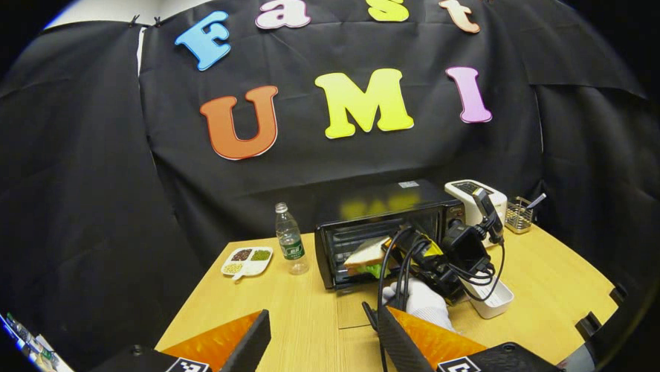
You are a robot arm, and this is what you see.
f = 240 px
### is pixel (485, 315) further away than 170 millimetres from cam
yes

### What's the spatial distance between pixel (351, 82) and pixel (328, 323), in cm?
88.1 centimetres or so.

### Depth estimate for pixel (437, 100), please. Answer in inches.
Its depth is about 32.3 inches.

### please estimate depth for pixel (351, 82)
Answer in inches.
Somewhere near 32.7 inches.

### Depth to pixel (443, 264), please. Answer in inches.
About 11.0 inches from the camera.

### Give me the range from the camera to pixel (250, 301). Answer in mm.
Depth: 480 millimetres.

